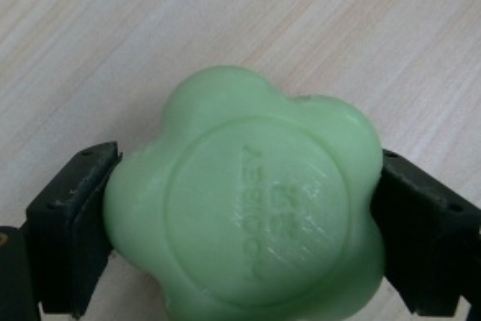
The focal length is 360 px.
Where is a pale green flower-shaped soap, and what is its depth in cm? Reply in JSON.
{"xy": [238, 218], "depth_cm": 7.0}
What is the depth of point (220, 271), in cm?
7.1
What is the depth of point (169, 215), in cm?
7.0
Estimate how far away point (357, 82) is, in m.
0.127
